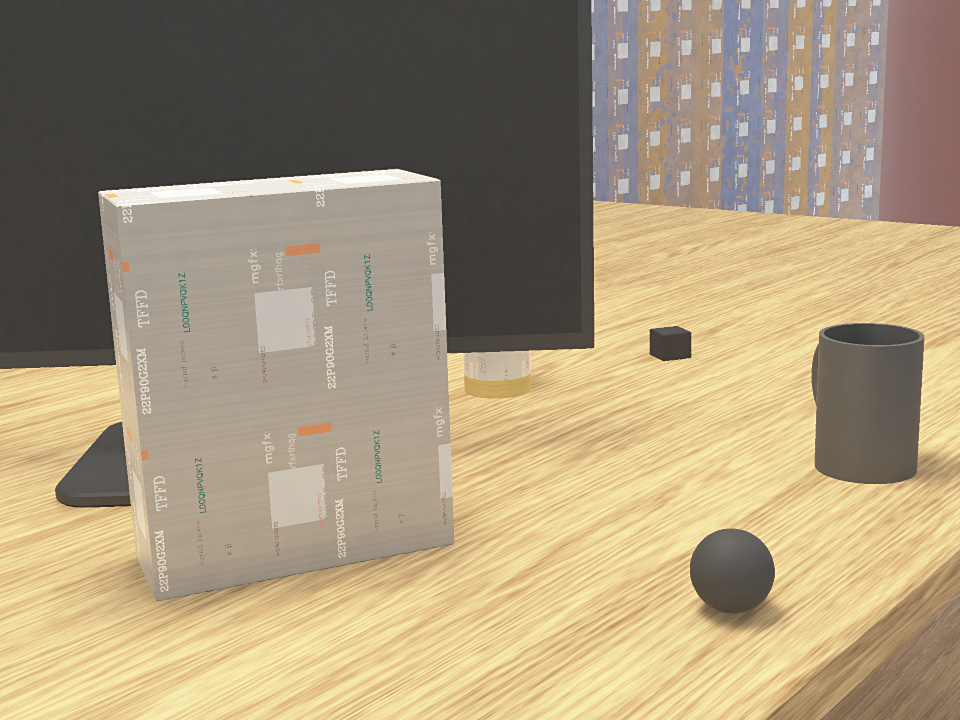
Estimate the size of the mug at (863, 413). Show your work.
True size ≈ 11.2 cm
Edge pixels: (860, 482), (869, 323)
Size in pixels = sqrt((869 - 860)^2 + (482 - 323)^2) = 159 px
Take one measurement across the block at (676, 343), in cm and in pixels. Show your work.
True size ≈ 3.7 cm
Edge pixels: (649, 343), (691, 343)
Size in pixels = 691 - 649 = 42 px
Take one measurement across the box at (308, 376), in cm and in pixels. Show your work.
True size ≈ 18.0 cm
Edge pixels: (120, 397), (447, 362)
Size in pixels = sqrt((447 - 120)^2 + (397 - 362)^2) = 329 px
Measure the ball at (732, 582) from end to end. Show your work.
True size ≈ 4.2 cm
Edge pixels: (732, 528), (732, 612)
Size in pixels = 612 - 528 = 84 px
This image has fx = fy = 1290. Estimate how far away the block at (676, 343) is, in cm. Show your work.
Depth = focal length * true size / size in pixels = 1290 * 3.7 / 42 = 113.6 cm
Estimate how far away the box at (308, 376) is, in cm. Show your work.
Depth = focal length * true size / size in pixels = 1290 * 18.0 / 329 = 70.6 cm
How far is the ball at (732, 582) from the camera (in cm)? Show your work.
Depth = focal length * true size / size in pixels = 1290 * 4.2 / 84 = 64.5 cm
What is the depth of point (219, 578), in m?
0.706
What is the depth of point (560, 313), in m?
0.893
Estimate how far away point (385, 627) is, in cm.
65.7
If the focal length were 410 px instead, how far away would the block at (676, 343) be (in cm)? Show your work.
Depth = focal length * true size / size in pixels = 410 * 3.7 / 42 = 36.1 cm
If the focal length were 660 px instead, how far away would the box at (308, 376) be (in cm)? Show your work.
Depth = focal length * true size / size in pixels = 660 * 18.0 / 329 = 36.1 cm
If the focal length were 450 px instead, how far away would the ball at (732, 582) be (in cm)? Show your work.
Depth = focal length * true size / size in pixels = 450 * 4.2 / 84 = 22.5 cm
